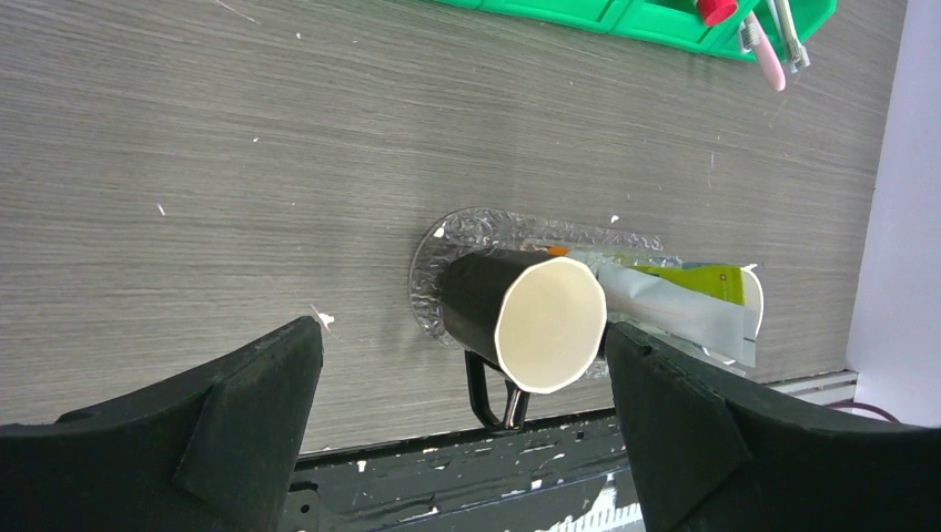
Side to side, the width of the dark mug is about 0.093 m.
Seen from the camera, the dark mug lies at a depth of 0.280 m.
